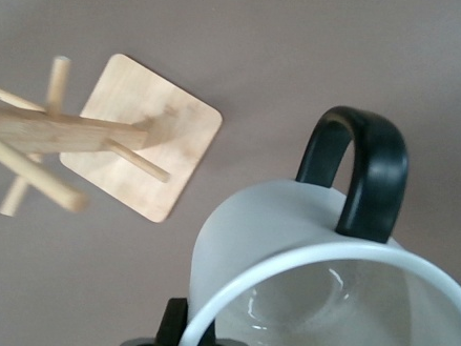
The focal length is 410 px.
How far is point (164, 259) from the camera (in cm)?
53.0
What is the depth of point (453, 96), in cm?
46.6
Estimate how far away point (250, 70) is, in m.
0.49
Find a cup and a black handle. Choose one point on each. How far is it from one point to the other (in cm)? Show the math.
Cup: pixel (311, 235), depth ≈ 11.9 cm
Black handle: pixel (372, 206), depth ≈ 11.4 cm
Gap across the image ≈ 1.8 cm
Depth gap = 11.9 - 11.4 = 0.5 cm
Distance = √(gap across the image² + depth gap²) = √(1.8² + 0.5²) = 1.9 cm
